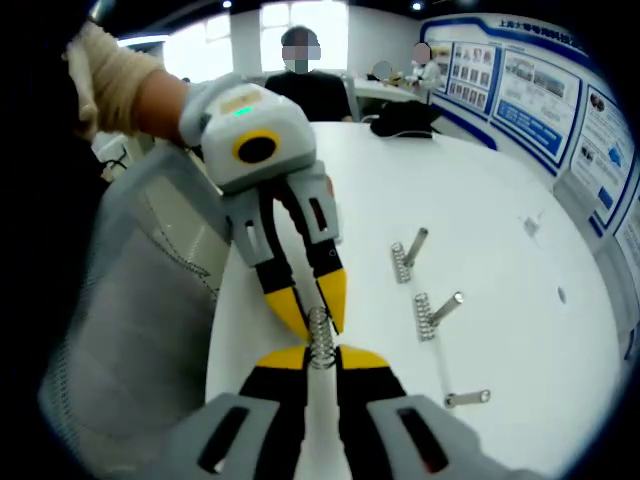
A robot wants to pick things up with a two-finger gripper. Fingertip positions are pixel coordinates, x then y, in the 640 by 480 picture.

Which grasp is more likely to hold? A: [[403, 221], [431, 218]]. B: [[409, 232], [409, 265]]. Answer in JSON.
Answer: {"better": "B", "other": "misses"}

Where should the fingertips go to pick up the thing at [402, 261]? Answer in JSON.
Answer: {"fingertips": [[405, 240], [420, 260]]}

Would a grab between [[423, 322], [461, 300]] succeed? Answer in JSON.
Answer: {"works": true}

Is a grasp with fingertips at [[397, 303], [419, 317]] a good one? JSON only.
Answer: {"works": false, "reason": "misses"}

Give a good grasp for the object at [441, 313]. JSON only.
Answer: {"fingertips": [[437, 302], [449, 321]]}

